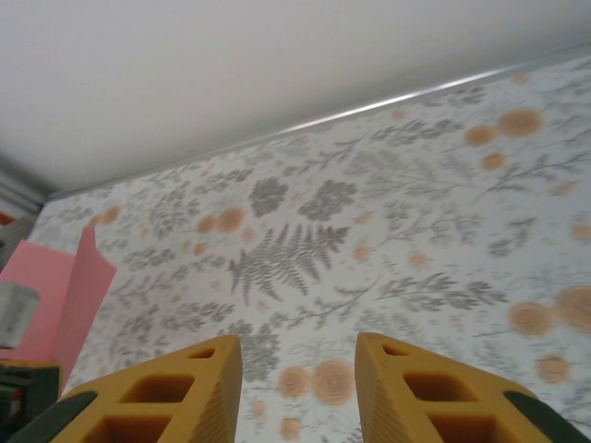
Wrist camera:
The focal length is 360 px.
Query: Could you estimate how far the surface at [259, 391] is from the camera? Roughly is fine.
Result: Approximately 36 cm.
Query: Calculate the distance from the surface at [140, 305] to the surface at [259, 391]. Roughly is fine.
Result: Approximately 22 cm.
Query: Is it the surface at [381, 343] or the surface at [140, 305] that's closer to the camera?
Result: The surface at [381, 343].
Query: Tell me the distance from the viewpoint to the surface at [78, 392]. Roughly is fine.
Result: Approximately 6 cm.
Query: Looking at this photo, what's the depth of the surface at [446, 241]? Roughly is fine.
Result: Approximately 36 cm.
